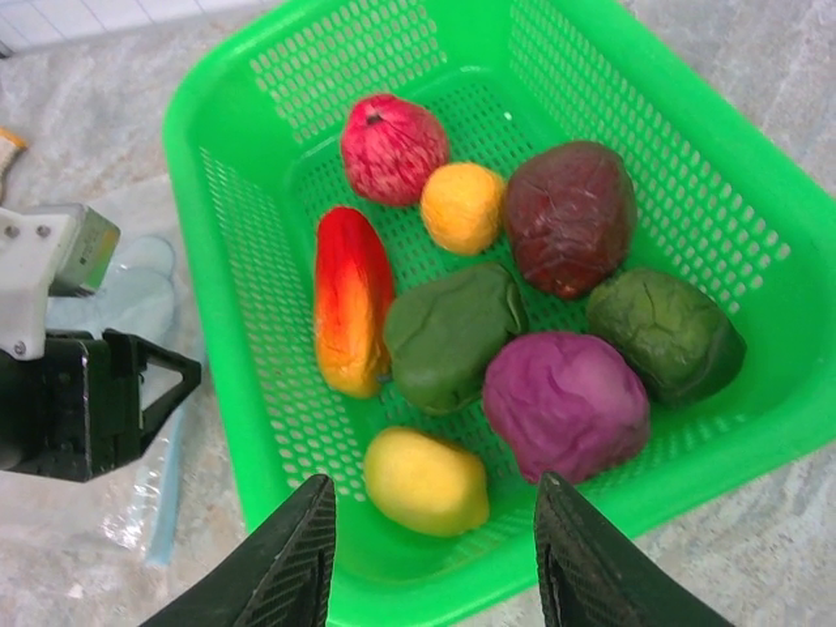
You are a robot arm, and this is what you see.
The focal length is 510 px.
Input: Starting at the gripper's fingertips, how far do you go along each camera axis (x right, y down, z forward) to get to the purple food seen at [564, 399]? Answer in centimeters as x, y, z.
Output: [5.7, 0.0, 11.7]
